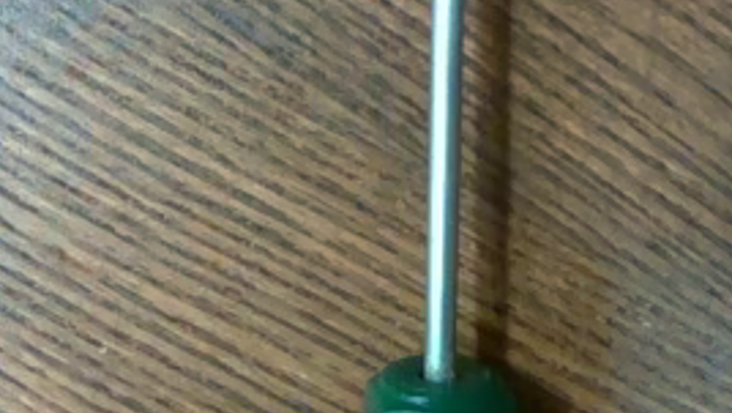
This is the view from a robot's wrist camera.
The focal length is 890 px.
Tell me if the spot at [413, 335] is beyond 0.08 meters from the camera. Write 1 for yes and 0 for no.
1
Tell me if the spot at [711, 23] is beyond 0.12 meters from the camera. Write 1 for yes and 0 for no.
0
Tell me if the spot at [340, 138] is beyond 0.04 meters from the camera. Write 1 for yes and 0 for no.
1
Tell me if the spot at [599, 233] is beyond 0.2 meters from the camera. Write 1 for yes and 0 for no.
0
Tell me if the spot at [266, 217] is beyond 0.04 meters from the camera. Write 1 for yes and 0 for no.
1
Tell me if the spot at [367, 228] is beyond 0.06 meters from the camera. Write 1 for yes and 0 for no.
1
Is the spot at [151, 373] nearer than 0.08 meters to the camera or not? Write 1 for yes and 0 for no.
0
